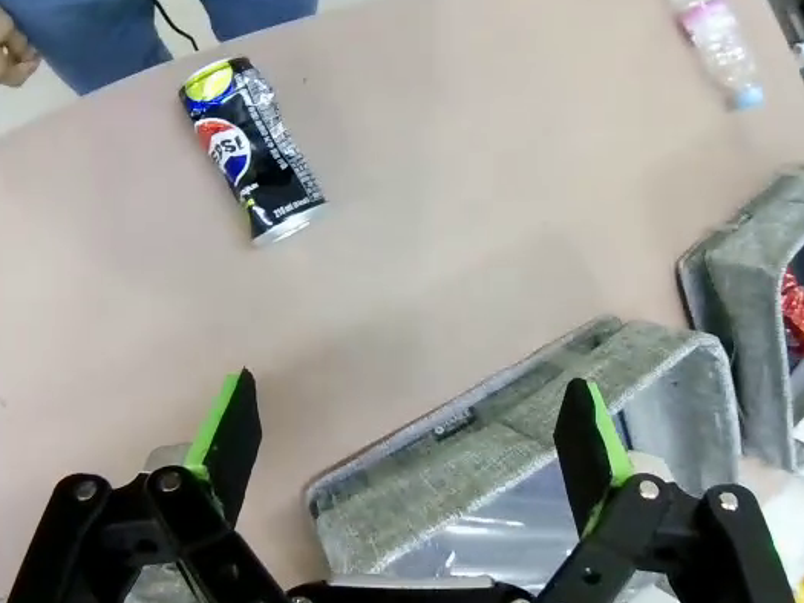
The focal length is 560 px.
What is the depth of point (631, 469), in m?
0.10
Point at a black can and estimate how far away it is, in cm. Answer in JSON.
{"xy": [251, 150], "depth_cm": 31.5}
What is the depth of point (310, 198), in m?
0.32
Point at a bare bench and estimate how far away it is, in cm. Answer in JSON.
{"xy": [493, 189], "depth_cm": 40.0}
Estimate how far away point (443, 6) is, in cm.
40.2
